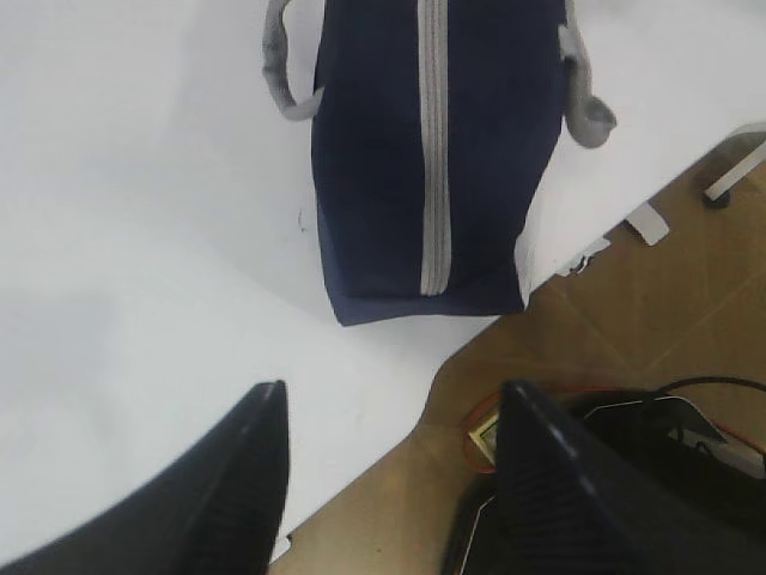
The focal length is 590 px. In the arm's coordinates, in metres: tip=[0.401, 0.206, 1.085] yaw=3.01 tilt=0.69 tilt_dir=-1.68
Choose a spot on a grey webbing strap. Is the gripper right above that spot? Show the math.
Grey webbing strap: pixel (591, 120)
Spot straight below the gripper: (394, 453)
Error right in the image ≈ 0.114 m
Error up in the image ≈ 0.184 m
Image right, in the arm's axes = (cos(yaw), sin(yaw)) = (cos(3.01), sin(3.01)) = (-0.991, 0.131)
Image up, in the arm's axes = (-sin(yaw), cos(yaw)) = (-0.131, -0.991)
Move = error right × image right + error up × image up = 0.114 × (-0.991, 0.131) + 0.184 × (-0.131, -0.991) = (-0.137, -0.167) m
Goal = tip + move = (0.401, 0.206) + (-0.137, -0.167) = (0.264, 0.039) m
Distance to move = √((-0.137)² + (-0.167)²) = 0.216 m
Lined up (within 0.02 m)? 0.216 ≥ 0.02, so no
